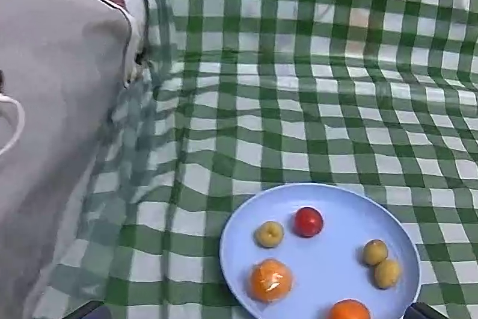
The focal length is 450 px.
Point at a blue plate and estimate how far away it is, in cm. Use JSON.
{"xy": [324, 264], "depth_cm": 43.8}
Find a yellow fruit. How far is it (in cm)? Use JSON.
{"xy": [374, 251], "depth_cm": 43.1}
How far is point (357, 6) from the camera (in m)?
0.683
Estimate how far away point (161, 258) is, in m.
0.423
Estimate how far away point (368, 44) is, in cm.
72.3
